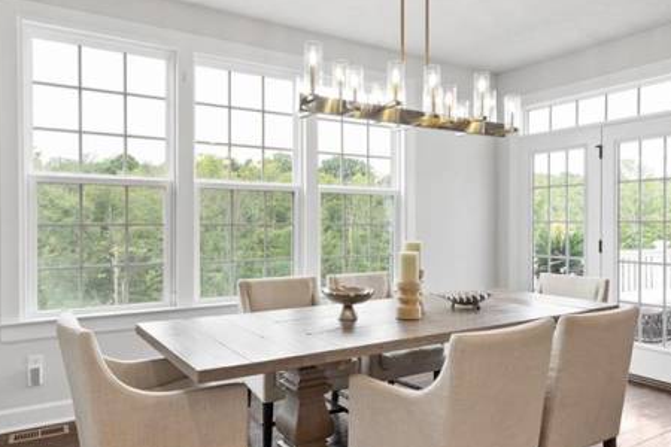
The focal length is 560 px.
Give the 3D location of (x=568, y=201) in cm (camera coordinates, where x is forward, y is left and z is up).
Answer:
(485, -207, 19)

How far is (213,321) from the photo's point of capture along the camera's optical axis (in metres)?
2.64

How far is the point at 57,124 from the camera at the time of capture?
3557 millimetres

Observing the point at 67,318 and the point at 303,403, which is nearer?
the point at 67,318

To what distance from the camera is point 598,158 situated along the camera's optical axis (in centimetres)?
455

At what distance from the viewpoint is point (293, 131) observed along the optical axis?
4391mm

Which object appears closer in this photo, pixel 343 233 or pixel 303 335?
pixel 303 335

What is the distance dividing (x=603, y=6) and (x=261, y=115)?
2.55 meters

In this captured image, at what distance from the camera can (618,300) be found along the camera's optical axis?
443cm

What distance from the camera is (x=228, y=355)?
6.58 ft

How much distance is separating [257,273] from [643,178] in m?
3.08

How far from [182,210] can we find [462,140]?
108 inches

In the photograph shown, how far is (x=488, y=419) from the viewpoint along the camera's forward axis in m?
1.88

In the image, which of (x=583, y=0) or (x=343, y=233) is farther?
(x=343, y=233)

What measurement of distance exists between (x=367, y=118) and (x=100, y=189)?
200cm

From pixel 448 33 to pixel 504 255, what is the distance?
226 cm

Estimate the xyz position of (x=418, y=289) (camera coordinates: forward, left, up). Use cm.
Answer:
(266, -40, -32)

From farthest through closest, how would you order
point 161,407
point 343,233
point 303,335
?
point 343,233, point 303,335, point 161,407

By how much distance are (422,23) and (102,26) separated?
2230mm

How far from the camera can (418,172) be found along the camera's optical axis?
4980 millimetres

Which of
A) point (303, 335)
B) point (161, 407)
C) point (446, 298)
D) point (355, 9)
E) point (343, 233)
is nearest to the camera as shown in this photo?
point (161, 407)

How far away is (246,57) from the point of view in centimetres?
410

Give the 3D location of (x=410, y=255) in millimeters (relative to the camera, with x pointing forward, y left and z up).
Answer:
(2612, -358, -151)
